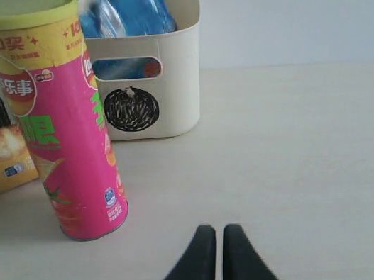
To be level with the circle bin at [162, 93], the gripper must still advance 32 centimeters.
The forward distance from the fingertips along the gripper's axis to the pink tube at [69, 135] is 15 centimeters.
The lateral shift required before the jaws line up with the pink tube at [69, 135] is 11 centimeters left.
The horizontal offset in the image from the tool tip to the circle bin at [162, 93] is 7 centimeters left.
